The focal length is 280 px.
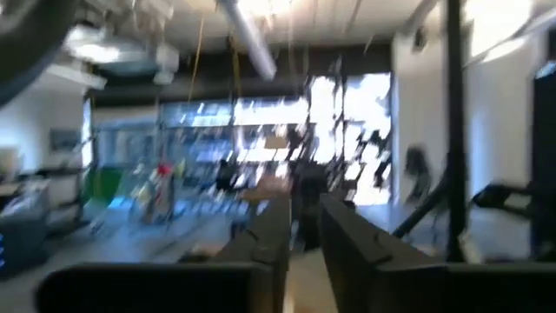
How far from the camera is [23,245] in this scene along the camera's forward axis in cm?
293.0

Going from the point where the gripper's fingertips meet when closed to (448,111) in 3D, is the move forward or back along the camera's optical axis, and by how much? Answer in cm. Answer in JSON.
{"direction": "forward", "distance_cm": 58.0}

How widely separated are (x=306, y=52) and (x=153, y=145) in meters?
3.044

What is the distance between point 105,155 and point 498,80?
6013 millimetres

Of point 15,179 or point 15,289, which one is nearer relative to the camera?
point 15,289

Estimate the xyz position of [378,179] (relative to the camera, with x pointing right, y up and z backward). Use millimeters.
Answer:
(1407, -287, -4024)

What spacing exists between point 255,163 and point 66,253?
270.4cm

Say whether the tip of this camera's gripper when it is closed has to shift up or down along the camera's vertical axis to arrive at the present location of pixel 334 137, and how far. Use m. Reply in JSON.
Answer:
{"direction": "up", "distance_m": 0.348}

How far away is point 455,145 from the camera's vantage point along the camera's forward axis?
68.3 cm

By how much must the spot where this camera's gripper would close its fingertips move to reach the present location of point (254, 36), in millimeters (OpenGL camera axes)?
(-349, 1622, -3564)

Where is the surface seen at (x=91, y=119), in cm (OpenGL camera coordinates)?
(-332.8, 70.5, -492.7)

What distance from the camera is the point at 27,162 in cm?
379.2

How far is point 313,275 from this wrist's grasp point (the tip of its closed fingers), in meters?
0.515

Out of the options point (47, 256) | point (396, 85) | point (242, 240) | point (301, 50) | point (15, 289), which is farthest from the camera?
point (301, 50)

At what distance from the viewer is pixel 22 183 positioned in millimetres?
3520

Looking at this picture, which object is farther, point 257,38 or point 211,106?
point 211,106

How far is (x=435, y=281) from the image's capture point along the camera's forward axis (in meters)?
0.040

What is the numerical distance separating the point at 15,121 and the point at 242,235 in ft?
16.896

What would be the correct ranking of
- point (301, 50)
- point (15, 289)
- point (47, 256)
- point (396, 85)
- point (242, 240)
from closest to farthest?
point (242, 240) → point (15, 289) → point (47, 256) → point (396, 85) → point (301, 50)

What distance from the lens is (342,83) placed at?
4.382 metres

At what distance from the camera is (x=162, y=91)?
488.2 centimetres

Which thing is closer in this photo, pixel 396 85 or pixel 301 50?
pixel 396 85

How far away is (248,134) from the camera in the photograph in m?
4.692

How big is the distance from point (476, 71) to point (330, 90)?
6.374ft

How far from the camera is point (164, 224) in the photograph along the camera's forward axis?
455.6 centimetres

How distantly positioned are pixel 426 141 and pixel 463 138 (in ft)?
11.903

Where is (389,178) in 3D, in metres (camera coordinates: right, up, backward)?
(1.563, -0.274, -4.004)
